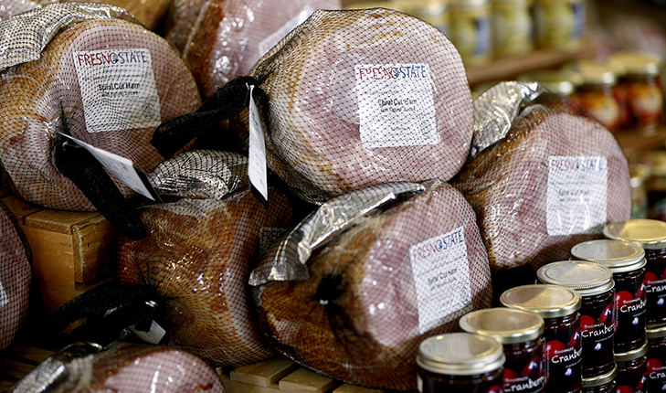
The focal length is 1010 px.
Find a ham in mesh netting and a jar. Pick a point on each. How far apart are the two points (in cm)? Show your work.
Ham in mesh netting: at (373, 281), depth ≈ 89.3 cm
Jar: at (589, 309), depth ≈ 96.2 cm
Gap across the image ≈ 21.2 cm
Depth gap = 96.2 − 89.3 = 6.9 cm
Distance = √(gap across the image² + depth gap²) = √(21.2² + 6.9²) = 22.3 cm
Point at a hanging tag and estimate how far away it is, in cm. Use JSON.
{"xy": [257, 152], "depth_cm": 93.1}
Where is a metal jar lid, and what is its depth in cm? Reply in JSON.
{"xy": [460, 354], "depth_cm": 83.8}
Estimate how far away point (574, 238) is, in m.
1.091
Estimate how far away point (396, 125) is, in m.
0.974
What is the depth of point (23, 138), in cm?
98.8
